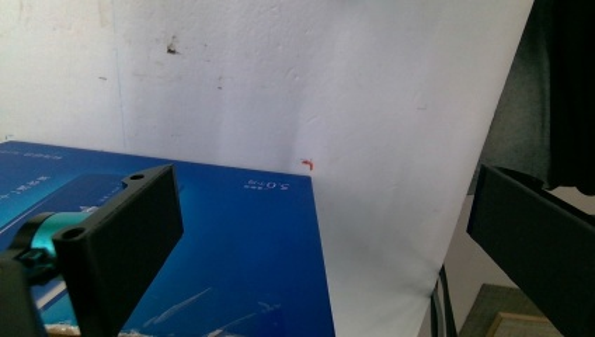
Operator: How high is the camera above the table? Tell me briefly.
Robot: The camera is at 0.241 meters.
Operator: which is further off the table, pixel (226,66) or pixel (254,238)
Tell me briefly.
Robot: It's pixel (254,238).
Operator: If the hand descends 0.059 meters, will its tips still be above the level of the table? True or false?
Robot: true
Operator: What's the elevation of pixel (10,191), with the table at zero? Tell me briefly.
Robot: It's 0.079 meters up.
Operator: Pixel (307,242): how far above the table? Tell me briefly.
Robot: Its height is 0.097 meters.
